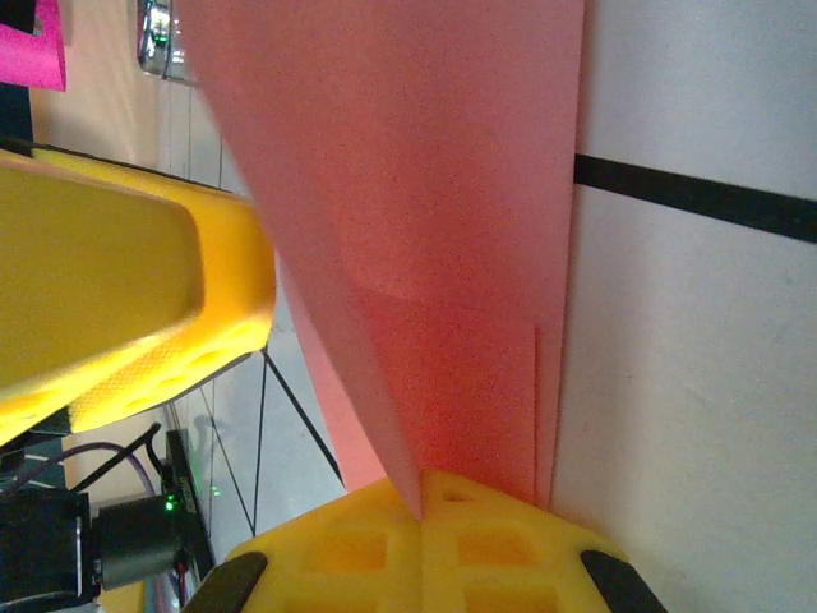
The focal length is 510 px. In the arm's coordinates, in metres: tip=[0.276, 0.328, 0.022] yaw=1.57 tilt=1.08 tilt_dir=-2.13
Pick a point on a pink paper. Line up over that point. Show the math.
Pink paper: at (401, 133)
Going straight down, the gripper lands at: (468, 486)
Gap right in the image ≈ 0.008 m (measured in the arm's xy plane; from this camera angle, the point appears left of the landing spot)
Gap up in the image ≈ 0.064 m
Image right, in the arm's axes = (cos(yaw), sin(yaw)) = (cos(1.57), sin(1.57)) = (0.001, 1.000)
Image up, in the arm's axes = (-sin(yaw), cos(yaw)) = (-1.000, 0.001)
Move = gap right × image right + gap up × image up = 0.008 × (0.001, 1.000) + 0.064 × (-1.000, 0.001) = (-0.064, 0.008) m
New position = tip + move = (0.276, 0.328) + (-0.064, 0.008) = (0.212, 0.336) m
Length of the move = √((-0.064)² + 0.008²) = 0.064 m
Already lined up (within 0.02 m)? 0.064 ≥ 0.02, so no
